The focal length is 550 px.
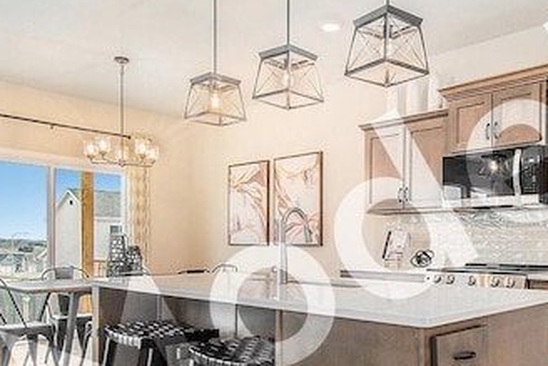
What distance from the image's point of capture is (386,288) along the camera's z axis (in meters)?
2.28

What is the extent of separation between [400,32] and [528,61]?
2.36 meters

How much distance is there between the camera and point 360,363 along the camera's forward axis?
5.29 feet

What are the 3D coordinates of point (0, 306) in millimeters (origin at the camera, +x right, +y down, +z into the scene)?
(-2713, 1261, 5726)

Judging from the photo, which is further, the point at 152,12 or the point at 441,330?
the point at 152,12

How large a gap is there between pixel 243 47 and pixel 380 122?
1345mm

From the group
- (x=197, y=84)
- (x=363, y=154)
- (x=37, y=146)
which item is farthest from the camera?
(x=37, y=146)

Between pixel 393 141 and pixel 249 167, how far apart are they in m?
2.33

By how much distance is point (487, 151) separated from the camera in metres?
3.92

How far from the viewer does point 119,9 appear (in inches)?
168

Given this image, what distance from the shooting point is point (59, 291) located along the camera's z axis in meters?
3.95

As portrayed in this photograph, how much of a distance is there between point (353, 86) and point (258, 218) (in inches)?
75.8

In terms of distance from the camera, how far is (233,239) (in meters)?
6.82

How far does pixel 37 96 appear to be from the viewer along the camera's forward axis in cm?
643

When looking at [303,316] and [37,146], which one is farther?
[37,146]

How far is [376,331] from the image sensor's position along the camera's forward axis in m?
1.57

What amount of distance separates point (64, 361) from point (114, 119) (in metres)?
3.37

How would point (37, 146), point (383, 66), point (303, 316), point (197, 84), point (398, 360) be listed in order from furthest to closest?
point (37, 146)
point (197, 84)
point (383, 66)
point (303, 316)
point (398, 360)

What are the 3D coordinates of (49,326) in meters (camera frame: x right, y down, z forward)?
(-1.76, 1.15, 4.46)

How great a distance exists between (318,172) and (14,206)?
333cm

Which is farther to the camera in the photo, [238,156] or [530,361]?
[238,156]

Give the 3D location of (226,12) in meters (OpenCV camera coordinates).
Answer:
(-0.33, -1.22, 4.24)

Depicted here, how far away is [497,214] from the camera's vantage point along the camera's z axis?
165 inches
